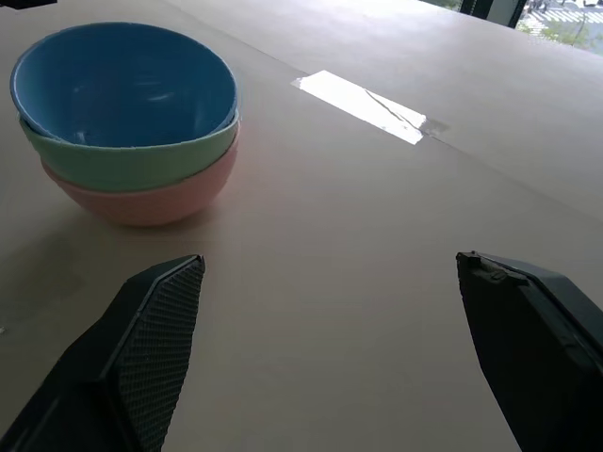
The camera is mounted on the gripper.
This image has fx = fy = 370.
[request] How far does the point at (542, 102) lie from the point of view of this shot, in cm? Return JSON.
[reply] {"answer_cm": 45.9}
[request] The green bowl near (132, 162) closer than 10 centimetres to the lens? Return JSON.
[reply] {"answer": false}
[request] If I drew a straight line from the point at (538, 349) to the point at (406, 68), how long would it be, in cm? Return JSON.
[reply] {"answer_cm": 50.8}
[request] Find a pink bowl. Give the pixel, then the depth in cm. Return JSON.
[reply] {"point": [151, 202], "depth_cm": 22.4}
